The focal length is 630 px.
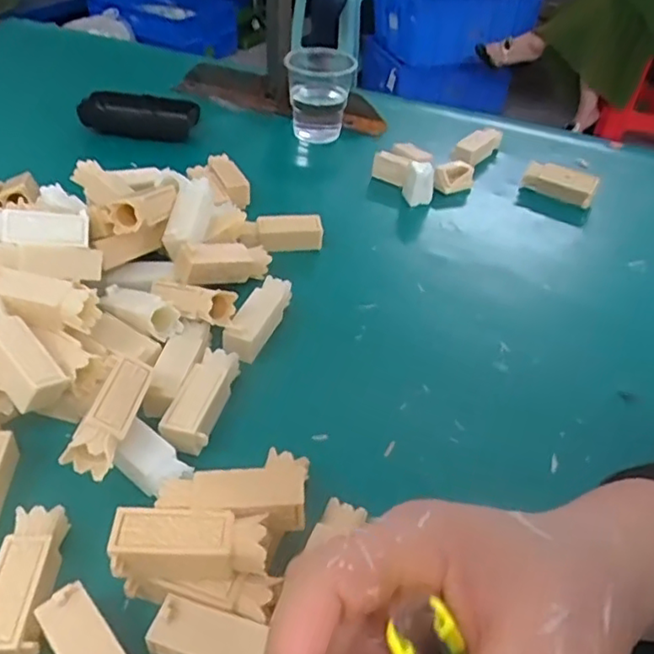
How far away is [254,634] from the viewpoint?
0.242 m

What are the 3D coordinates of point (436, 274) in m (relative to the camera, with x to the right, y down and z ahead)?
(0.078, -0.037, 0.447)

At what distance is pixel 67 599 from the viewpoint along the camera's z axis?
0.806 feet

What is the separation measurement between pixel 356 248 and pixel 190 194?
0.421ft

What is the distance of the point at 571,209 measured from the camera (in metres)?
0.545

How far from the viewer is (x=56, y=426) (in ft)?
1.097

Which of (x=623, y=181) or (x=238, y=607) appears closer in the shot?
(x=238, y=607)

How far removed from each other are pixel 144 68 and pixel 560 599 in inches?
35.36

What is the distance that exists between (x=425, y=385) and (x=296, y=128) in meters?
0.340

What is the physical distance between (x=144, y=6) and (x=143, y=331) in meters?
2.435

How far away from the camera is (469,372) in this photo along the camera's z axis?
0.391 m

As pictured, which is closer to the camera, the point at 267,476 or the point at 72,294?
the point at 267,476

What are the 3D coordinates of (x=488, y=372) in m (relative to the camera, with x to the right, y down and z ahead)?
(0.099, 0.028, 0.392)

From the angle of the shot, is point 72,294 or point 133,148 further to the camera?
point 133,148

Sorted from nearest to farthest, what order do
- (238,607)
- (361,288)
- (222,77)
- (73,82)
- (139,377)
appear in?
(238,607)
(139,377)
(361,288)
(222,77)
(73,82)

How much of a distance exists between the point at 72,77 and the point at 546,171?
0.743 m

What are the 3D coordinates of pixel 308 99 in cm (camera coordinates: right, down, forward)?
(-1.7, -21.6, 59.6)

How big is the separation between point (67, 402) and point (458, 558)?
0.758ft

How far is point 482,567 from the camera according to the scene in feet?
0.566

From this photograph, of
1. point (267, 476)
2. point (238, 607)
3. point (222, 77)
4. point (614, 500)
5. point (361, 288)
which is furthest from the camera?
point (222, 77)

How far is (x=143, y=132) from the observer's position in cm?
59.4

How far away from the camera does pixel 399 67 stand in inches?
75.42

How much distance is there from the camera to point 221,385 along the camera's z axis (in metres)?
0.344
